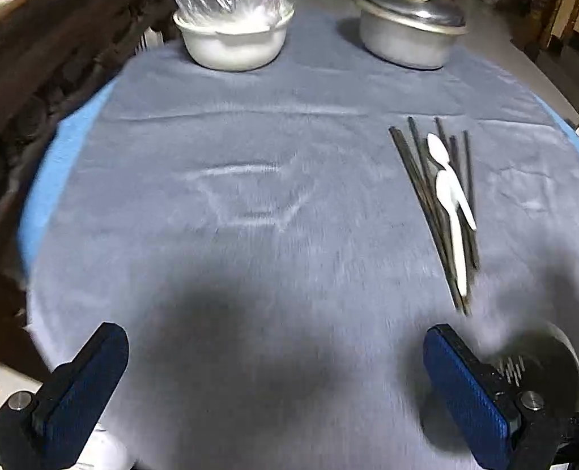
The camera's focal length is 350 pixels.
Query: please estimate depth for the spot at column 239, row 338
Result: 25.4 centimeters.
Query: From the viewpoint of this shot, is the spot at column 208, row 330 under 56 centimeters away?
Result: Yes.
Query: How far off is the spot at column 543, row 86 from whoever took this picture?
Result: 188.8 centimeters.
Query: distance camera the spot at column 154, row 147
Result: 36.4 centimeters.
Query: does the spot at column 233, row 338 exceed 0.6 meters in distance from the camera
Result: No.
